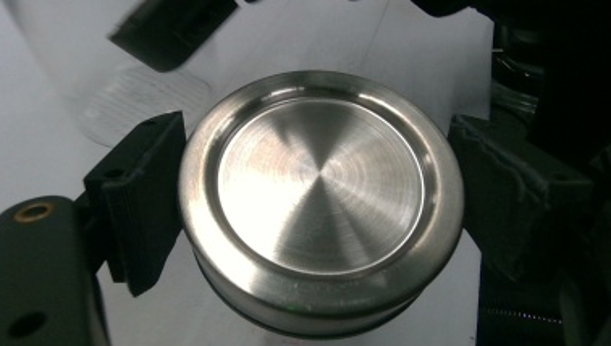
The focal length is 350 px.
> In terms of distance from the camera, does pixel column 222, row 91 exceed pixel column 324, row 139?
Yes.
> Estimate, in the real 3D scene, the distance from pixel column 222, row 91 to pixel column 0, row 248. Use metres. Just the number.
0.229
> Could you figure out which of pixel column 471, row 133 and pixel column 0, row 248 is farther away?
pixel column 471, row 133
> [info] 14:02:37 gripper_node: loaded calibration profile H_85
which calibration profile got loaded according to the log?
H_85
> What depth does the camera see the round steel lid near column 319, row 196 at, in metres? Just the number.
0.083
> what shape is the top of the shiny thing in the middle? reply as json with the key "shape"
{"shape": "round"}
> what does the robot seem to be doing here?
gripping a metal object
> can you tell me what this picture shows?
a shiny round brushed-metal object sits between two dark gripper fingers, with a pale surface and a clear see-through item behind it.
